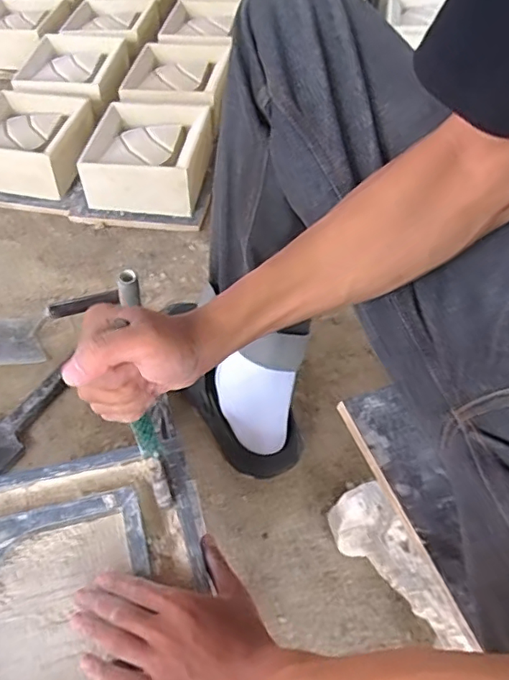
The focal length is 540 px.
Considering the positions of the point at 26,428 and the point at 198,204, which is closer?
the point at 26,428

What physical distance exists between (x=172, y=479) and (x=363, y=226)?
0.979 ft

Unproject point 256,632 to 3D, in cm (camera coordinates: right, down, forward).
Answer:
(-0.3, 21.8, 42.9)

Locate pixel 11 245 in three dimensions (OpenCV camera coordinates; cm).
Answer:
(-44.8, -17.5, 91.9)

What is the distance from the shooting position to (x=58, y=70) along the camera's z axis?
109.3 cm

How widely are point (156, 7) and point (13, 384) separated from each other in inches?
43.38

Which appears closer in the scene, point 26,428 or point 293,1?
point 293,1

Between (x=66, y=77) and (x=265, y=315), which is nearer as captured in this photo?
(x=265, y=315)

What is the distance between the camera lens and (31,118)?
3.216 feet

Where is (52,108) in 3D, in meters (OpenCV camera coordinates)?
(-0.413, -0.473, 1.011)

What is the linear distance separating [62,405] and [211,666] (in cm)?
41.3

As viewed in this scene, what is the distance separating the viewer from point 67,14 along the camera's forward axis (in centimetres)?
130.5

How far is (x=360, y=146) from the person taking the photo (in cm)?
45.9

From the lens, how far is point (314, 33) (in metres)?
0.46

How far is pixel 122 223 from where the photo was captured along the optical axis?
37.97 inches

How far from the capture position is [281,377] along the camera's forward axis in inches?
23.92

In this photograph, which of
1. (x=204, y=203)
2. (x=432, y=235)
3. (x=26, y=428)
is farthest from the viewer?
(x=204, y=203)

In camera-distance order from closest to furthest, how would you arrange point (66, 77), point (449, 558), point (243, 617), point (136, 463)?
1. point (243, 617)
2. point (449, 558)
3. point (136, 463)
4. point (66, 77)

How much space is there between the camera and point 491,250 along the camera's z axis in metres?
0.43

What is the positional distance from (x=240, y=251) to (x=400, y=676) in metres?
0.39

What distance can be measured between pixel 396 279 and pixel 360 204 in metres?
0.06

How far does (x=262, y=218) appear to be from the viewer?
53.9 cm

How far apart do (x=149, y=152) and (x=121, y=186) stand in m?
0.10
